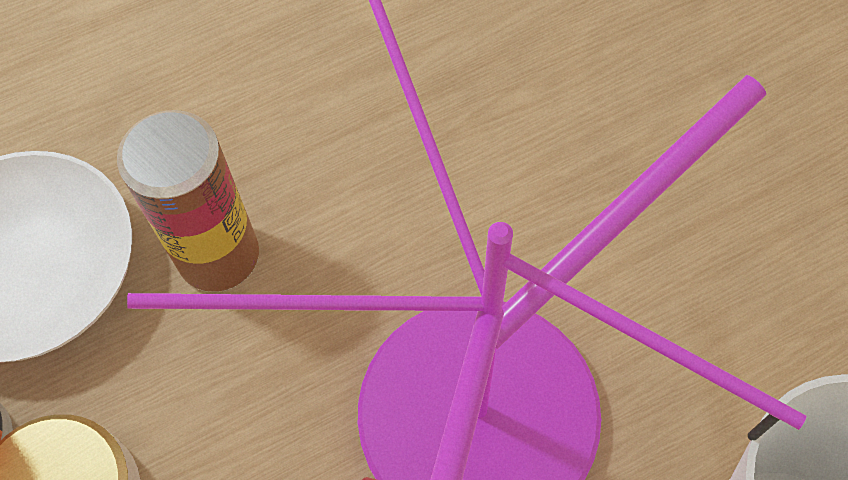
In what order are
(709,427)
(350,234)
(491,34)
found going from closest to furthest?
(709,427) < (350,234) < (491,34)

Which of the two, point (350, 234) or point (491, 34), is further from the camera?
point (491, 34)

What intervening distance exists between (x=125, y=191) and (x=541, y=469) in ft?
1.066

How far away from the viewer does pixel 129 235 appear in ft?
1.959

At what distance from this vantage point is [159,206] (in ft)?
1.675

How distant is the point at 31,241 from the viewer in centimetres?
63.2

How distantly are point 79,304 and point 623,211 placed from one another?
35.1cm

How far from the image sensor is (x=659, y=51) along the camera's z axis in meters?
0.693

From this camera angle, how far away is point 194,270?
0.586 metres

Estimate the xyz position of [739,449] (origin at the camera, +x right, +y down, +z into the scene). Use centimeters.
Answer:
(18.3, 12.2, 57.1)

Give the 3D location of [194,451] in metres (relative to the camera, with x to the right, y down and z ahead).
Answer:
(-0.135, 0.124, 0.576)

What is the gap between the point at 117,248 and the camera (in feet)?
2.021

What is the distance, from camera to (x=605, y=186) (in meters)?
0.647

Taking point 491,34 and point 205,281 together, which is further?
point 491,34

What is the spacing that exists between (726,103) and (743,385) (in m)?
0.154

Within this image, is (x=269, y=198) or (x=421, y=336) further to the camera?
(x=269, y=198)

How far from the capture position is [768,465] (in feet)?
1.512

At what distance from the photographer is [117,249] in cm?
61.6

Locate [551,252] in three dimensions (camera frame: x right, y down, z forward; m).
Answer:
(0.081, 0.008, 0.627)

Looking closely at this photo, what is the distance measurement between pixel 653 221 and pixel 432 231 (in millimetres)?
143

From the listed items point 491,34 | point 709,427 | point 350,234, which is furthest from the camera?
point 491,34

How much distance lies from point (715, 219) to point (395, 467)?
0.261 meters

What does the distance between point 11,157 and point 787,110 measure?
0.513 m
